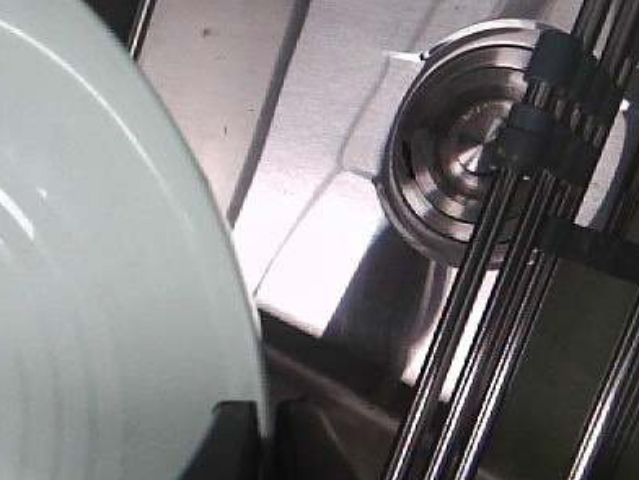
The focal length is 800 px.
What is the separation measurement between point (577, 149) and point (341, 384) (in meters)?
0.252

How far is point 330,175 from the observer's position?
50.3 cm

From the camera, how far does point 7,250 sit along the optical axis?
6.43 inches

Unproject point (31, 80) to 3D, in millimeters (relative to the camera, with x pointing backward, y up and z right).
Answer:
(-138, 28, -50)

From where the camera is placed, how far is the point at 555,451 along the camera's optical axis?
418mm

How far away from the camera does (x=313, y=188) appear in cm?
50.8

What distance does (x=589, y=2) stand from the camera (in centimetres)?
27.4

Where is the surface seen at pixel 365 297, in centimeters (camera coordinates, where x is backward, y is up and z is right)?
(-48.1, -3.5, 2.7)

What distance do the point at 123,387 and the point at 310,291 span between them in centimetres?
34.7

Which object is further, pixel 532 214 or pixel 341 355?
pixel 341 355

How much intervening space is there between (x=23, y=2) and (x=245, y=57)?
427 mm

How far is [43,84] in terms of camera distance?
0.137m

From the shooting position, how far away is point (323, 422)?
108 millimetres

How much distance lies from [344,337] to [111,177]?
35.1cm

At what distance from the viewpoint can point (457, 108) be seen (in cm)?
46.7

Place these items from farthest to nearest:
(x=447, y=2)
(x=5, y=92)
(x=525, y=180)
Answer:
(x=447, y=2) > (x=525, y=180) > (x=5, y=92)

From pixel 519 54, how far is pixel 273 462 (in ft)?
1.279

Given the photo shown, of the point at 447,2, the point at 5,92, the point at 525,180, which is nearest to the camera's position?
the point at 5,92

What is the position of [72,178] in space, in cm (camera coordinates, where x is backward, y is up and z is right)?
(-15.5, 1.2, -4.8)

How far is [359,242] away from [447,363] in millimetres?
219

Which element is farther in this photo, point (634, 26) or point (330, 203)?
point (330, 203)

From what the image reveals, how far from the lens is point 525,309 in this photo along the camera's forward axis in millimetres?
294

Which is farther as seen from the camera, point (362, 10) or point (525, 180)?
point (362, 10)
